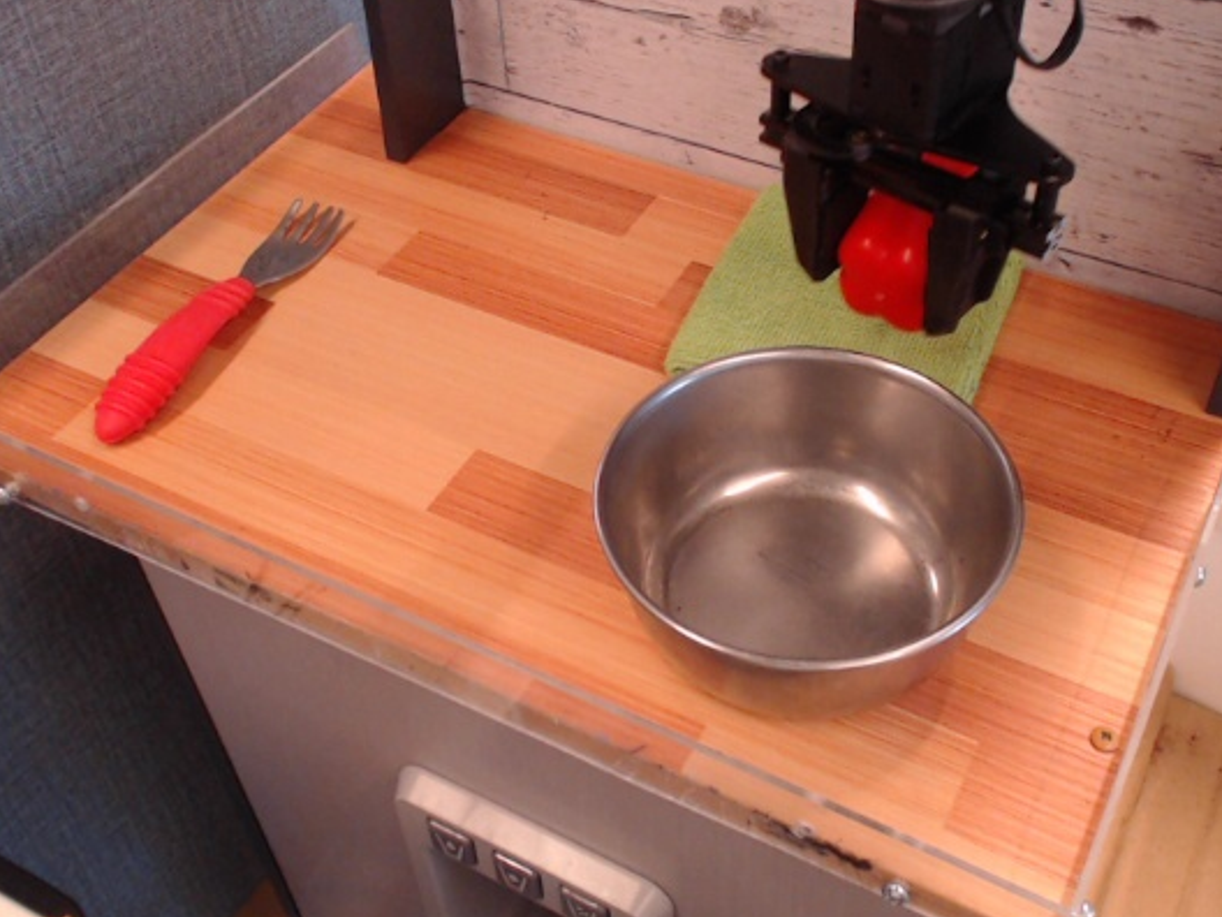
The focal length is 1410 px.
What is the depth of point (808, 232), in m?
0.44
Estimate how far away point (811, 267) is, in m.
0.45
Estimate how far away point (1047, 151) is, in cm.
38.9
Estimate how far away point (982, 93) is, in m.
0.41
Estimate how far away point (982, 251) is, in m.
0.40
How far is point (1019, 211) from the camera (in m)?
0.40
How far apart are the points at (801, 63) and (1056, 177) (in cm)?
8.9
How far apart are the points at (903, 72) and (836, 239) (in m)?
0.08
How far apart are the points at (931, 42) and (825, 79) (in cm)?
5.2
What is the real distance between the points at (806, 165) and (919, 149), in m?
0.04
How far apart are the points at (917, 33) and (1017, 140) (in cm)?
4.4
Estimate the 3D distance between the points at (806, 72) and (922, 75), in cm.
5.0
